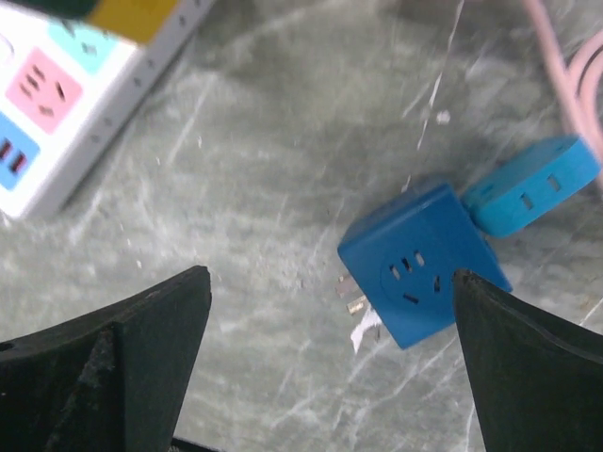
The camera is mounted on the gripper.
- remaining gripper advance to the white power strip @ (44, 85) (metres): 0.11
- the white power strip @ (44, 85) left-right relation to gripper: left
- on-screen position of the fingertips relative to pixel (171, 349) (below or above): above
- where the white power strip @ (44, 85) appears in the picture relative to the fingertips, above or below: above
